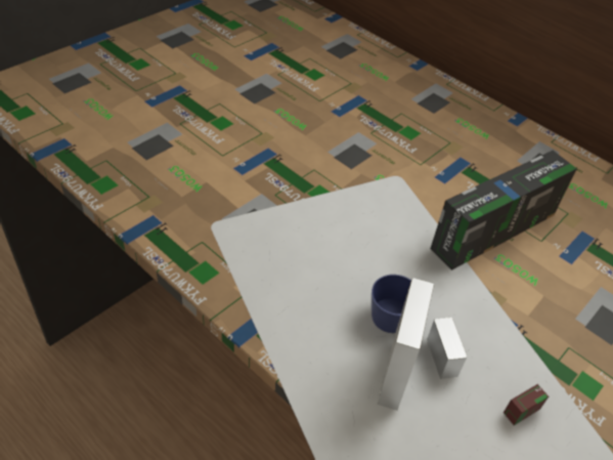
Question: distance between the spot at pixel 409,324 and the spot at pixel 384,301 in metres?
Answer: 0.198m.

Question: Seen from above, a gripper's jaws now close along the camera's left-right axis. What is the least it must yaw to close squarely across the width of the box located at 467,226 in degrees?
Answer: 52 degrees.

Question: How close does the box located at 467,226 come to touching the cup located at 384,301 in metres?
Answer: 0.108m.

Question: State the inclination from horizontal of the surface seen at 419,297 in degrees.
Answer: 0 degrees.

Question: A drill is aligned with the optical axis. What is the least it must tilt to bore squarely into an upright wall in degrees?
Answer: 47 degrees.

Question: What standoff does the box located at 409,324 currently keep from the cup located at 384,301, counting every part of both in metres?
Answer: 0.008m.

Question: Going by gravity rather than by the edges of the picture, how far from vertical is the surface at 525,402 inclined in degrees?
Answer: 89 degrees.

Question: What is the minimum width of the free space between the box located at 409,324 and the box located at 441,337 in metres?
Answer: 0.026m.

